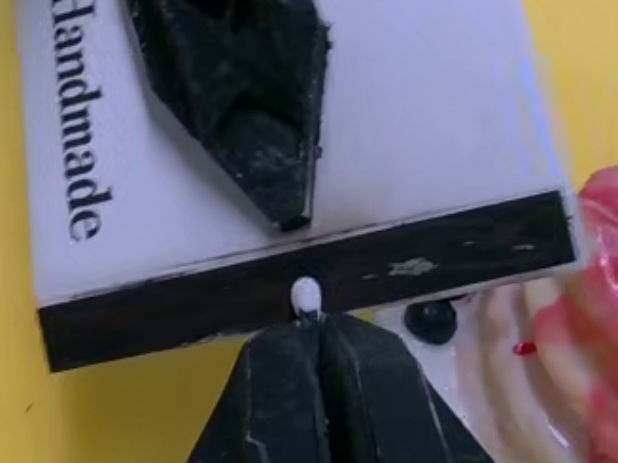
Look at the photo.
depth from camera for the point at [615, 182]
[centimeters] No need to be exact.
17 cm
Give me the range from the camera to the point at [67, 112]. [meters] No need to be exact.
0.12 m
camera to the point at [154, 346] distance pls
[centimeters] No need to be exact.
11 cm
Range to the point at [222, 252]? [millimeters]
112 mm
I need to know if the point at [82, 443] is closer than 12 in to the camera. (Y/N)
Y
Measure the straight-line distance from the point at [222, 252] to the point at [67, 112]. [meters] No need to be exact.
0.04 m
